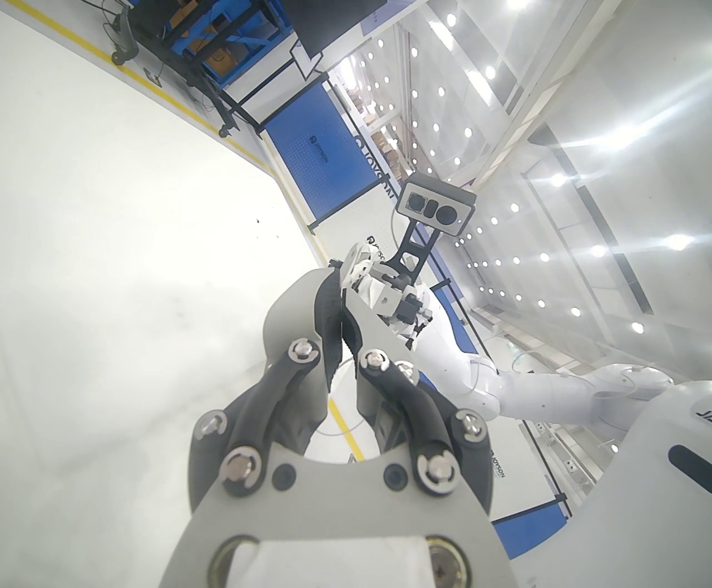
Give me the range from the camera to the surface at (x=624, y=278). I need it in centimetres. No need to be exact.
Close to 431 centimetres.

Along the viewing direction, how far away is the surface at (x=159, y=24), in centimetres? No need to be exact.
It's 155 centimetres away.

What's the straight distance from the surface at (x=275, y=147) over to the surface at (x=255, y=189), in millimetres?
My estimate is 3364 millimetres.

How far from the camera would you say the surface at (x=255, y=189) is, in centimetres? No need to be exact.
66 centimetres.

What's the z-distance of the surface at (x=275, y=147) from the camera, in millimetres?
About 3487 millimetres.

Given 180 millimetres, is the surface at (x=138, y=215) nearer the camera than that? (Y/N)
N

